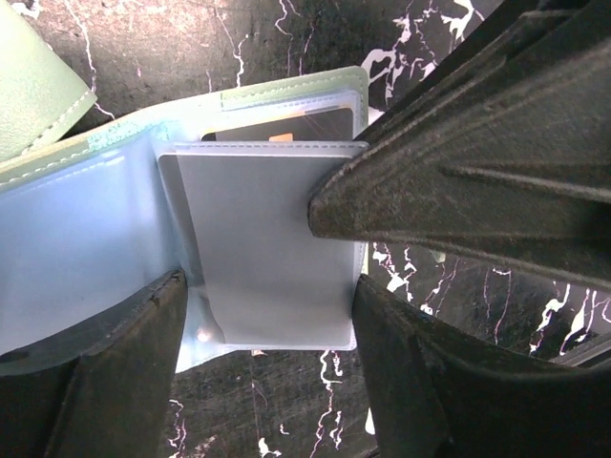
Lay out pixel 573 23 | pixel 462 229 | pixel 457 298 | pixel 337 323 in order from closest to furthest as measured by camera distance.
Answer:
pixel 573 23 → pixel 462 229 → pixel 337 323 → pixel 457 298

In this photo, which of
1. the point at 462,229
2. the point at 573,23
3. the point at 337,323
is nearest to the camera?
the point at 573,23

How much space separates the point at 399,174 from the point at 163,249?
0.074 m

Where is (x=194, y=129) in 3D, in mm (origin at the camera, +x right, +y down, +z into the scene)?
(-32, -29, 118)

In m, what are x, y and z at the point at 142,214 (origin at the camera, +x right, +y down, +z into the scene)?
(-0.046, -0.004, 0.114)

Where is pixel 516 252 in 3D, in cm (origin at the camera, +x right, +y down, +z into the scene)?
(4.8, 0.5, 9.8)

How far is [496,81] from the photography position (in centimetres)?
8.1

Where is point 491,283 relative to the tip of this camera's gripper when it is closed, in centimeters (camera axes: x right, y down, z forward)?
(12.0, 1.2, 9.5)

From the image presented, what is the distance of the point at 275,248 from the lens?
0.122 meters

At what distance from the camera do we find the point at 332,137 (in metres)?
0.140

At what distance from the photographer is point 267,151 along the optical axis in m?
0.104

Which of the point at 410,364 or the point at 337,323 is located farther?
the point at 337,323

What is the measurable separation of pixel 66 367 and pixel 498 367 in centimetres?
6.9

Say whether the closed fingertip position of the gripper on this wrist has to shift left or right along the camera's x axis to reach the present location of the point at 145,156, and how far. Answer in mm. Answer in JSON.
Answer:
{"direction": "left", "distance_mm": 29}

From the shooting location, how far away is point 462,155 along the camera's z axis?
0.086m

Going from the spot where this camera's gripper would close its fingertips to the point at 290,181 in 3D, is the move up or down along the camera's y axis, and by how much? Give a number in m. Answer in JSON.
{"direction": "up", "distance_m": 0.031}

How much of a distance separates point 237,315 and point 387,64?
111 mm

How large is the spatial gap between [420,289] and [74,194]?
0.557 ft

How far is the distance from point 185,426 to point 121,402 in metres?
0.103

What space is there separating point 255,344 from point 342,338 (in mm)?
31

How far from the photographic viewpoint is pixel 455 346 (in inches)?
3.30

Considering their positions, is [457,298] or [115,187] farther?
[457,298]

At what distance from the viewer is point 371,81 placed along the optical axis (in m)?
0.162

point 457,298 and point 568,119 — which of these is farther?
point 457,298

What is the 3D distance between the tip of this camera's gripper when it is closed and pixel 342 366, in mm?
84

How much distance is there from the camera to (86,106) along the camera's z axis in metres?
0.102

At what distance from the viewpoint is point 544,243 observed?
0.099m
